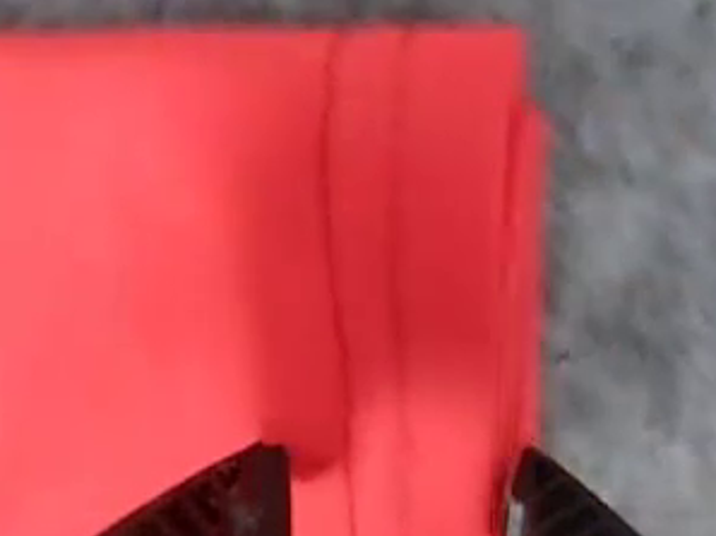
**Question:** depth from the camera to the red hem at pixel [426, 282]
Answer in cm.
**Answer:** Approximately 11 cm

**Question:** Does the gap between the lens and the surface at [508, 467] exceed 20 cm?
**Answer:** No

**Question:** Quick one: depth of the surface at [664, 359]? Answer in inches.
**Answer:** Approximately 5 in

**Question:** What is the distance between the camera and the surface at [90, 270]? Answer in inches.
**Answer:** Approximately 5 in

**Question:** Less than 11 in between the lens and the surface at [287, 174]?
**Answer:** Yes

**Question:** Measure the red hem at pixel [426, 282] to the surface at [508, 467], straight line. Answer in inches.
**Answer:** Approximately 1 in

